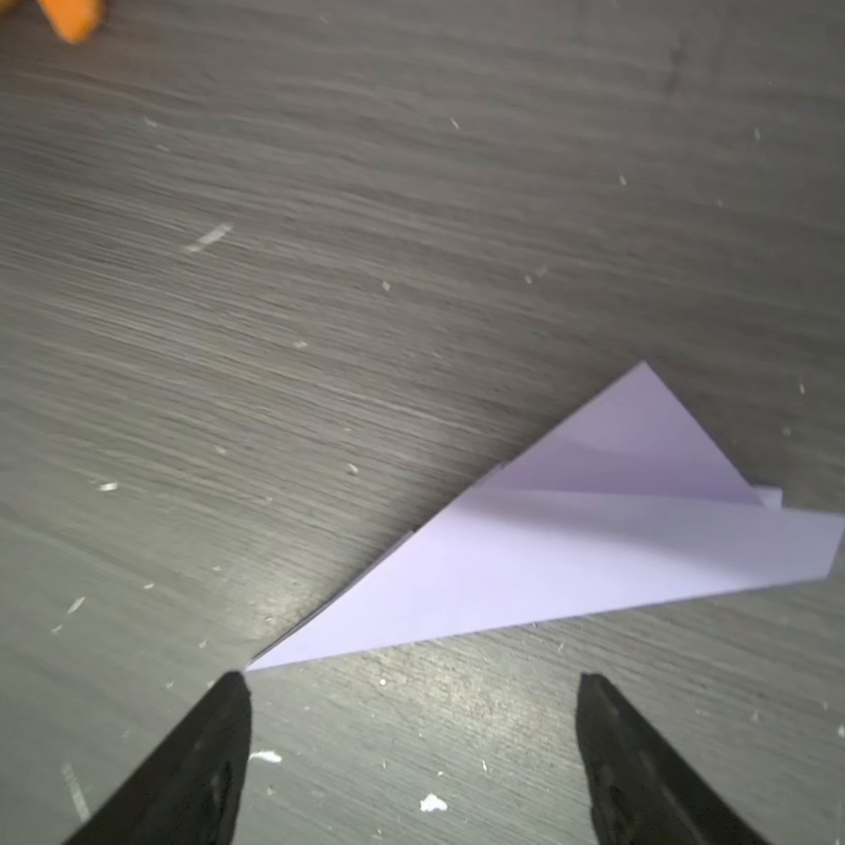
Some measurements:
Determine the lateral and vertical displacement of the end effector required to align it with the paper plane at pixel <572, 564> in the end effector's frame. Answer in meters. The sideways and vertical offset from the gripper's axis to the paper plane at pixel <572, 564> is 0.058 m right and 0.030 m down.
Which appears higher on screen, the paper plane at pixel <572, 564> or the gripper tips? The paper plane at pixel <572, 564> is higher in the picture.
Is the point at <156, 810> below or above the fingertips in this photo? The point at <156, 810> appears below the fingertips in the photo.
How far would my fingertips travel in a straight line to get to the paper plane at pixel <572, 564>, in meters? The paper plane at pixel <572, 564> is 0.094 m away.
